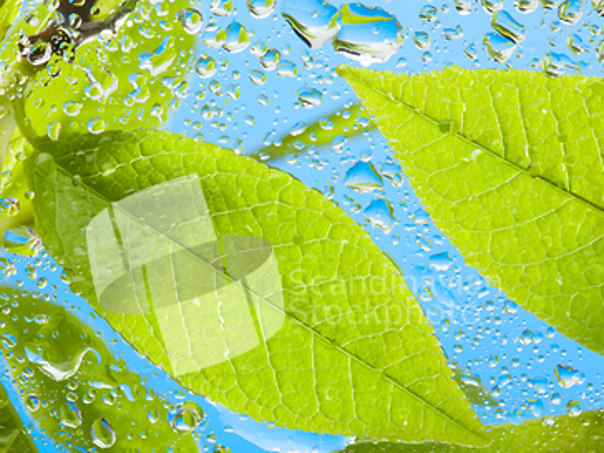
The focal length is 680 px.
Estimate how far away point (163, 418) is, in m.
0.088
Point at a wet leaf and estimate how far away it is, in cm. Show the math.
Location: (309, 316)
Endpoints: (47, 143), (485, 438)
Size in the image = √((485 - 47)² + (438 - 143)²) = 528 px
True size ≈ 5.6 cm
Depth = focal length × true size / size in the image = 680 × 5.6 / 528 = 7.2 cm
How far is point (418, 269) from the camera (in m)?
0.088
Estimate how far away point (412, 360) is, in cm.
6.8
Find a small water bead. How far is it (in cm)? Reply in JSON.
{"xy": [60, 362], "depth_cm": 8.7}
